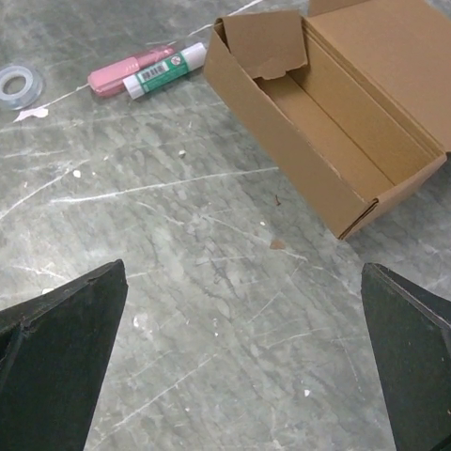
### If the tape roll were shoved to the right across the picture, would it head toward the middle or the edge?
the middle

### In photo terms, if a rope tied to the tape roll is pulled rightwards, does the tape roll move away from the centre or toward the centre?
toward the centre

### Is the claim 'the paper box @ (364,89) is not on the right side of the photo' correct?
no

